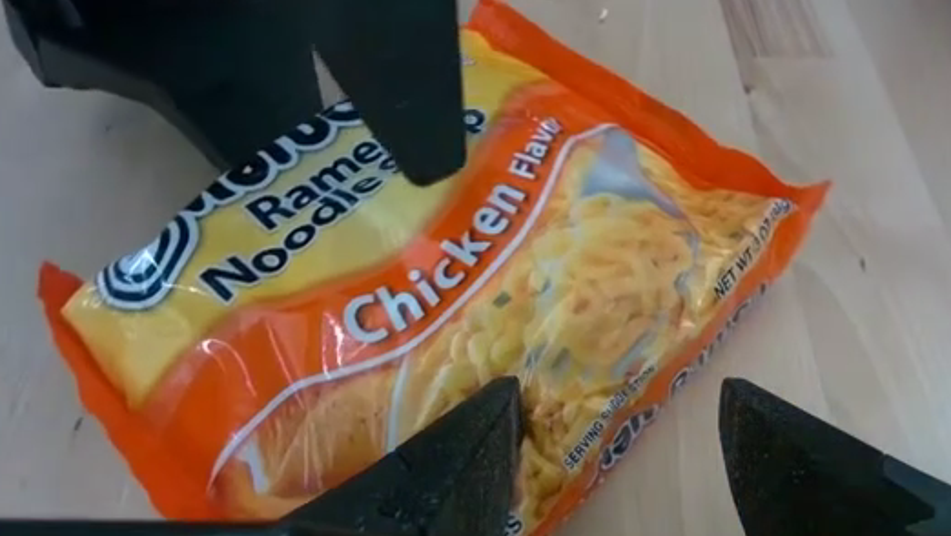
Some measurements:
Tell me how far the end effector's fingertips are from the orange Maruchan chicken packet at (339, 292).
6.1 cm from the fingertips.
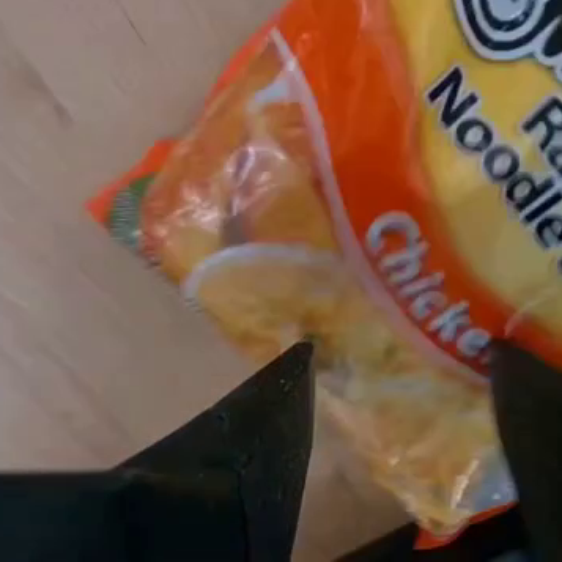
Tell me how far the end effector's fingertips are from the orange Maruchan chicken packet at (447, 183).
3.9 cm from the fingertips.
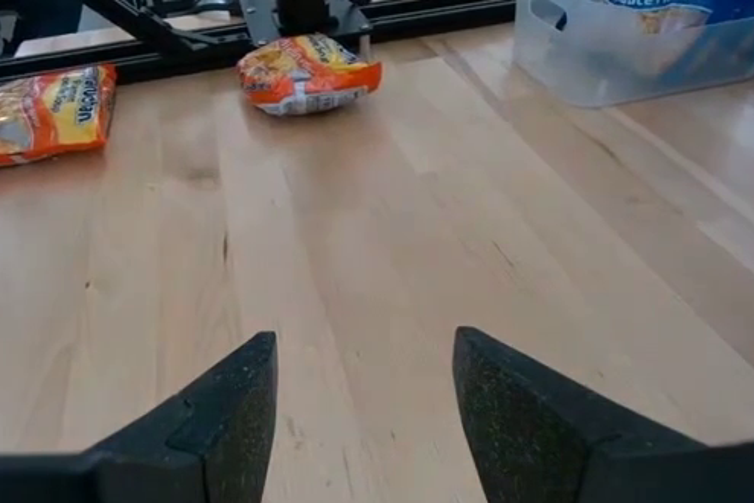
Tell me how far the end effector's fingertips are from the orange Maruchan chicken packet at (44, 116).
41.0 cm from the fingertips.
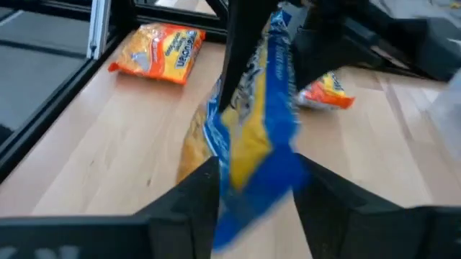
Tell me how far the end effector's fingertips are from the orange Maruchan chicken packet at (159, 53).
29.3 cm from the fingertips.
